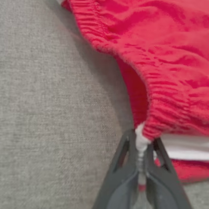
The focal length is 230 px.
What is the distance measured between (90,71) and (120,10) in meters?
0.069

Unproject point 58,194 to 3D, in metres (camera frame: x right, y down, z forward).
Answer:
(-0.021, 0.041, 0.108)

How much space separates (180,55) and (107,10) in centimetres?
7.7

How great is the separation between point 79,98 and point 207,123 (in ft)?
0.248

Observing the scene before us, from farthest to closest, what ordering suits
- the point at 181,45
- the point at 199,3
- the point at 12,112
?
the point at 199,3 → the point at 181,45 → the point at 12,112

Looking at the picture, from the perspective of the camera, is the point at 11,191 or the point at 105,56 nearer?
the point at 11,191

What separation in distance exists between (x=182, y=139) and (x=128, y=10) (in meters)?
0.121

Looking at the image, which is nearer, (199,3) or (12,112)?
(12,112)

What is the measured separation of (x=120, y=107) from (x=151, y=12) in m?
0.094

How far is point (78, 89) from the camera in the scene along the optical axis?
0.148 m

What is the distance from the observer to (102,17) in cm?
18.7

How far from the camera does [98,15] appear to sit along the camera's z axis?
0.595 ft

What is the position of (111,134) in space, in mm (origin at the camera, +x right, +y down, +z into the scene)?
(4, 17, 132)

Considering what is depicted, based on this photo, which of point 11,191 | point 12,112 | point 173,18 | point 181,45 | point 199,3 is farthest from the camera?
point 199,3

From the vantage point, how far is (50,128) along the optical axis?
128 mm

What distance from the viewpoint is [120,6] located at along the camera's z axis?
0.639ft

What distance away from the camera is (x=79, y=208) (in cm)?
10.6

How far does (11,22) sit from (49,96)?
76 mm

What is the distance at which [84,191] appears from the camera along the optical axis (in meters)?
0.111

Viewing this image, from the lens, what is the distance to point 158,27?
18.5 cm

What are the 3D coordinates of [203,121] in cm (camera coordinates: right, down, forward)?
(5.2, 0.9, 11.5)

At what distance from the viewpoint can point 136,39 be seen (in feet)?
0.567

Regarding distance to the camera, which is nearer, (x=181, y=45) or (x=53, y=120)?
(x=53, y=120)
